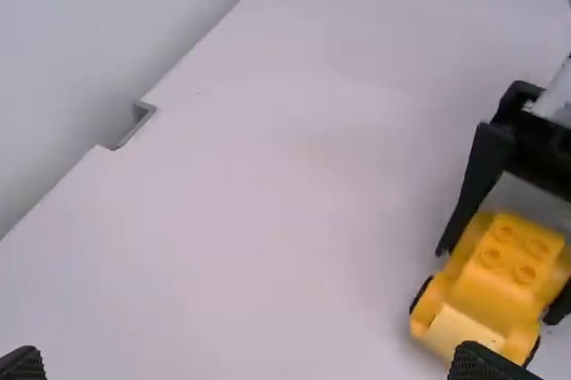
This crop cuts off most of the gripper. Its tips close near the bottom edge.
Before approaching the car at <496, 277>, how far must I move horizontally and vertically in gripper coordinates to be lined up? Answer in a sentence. The alignment correction needed for the car at <496, 277> in the tool frame is 126 mm to the right and 49 mm down.
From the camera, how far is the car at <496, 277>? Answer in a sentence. From where the picture was taken, the car at <496, 277> is about 212 mm away.
